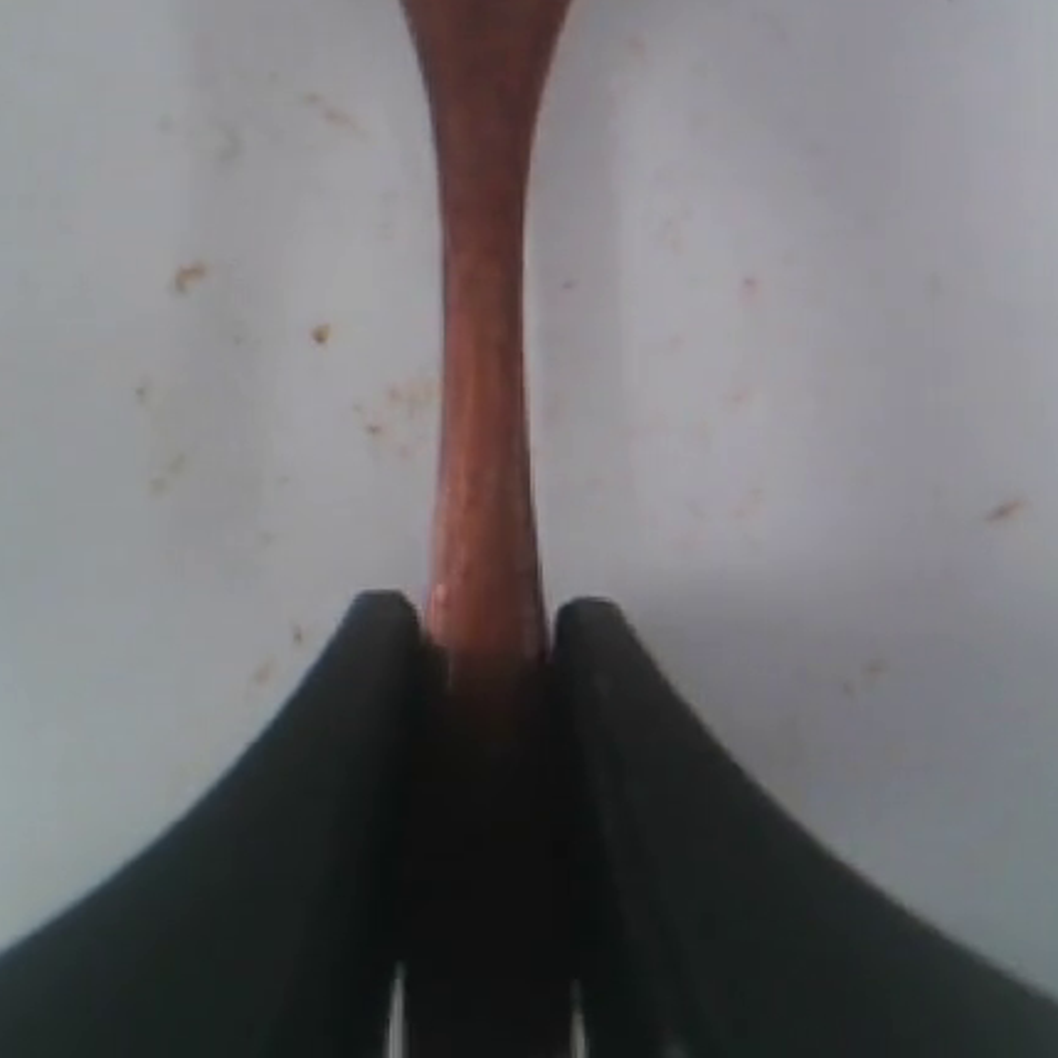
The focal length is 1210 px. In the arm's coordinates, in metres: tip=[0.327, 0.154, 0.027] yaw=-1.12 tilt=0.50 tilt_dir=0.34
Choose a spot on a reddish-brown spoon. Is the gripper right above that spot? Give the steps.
Reddish-brown spoon: at (487, 368)
Spot straight below the gripper: (482, 734)
Offset right in the picture: about -0.002 m
Offset up in the picture: about 0.033 m
Picture right, in the arm's axes = (cos(yaw), sin(yaw)) = (cos(-1.12), sin(-1.12)) = (0.436, -0.900)
Picture up, in the arm's axes = (-sin(yaw), cos(yaw)) = (0.900, 0.436)
Move = offset right * picture right + offset up * picture up = -0.002 * (0.436, -0.900) + 0.033 * (0.900, 0.436) = (0.029, 0.016) m
Goal = tip + move = (0.327, 0.154) + (0.029, 0.016) = (0.356, 0.170) m
Distance to move = sqrt(0.029^2 + 0.016^2) = 0.033 m
Lined up (within 0.02 m)? 0.033 >= 0.02, so no
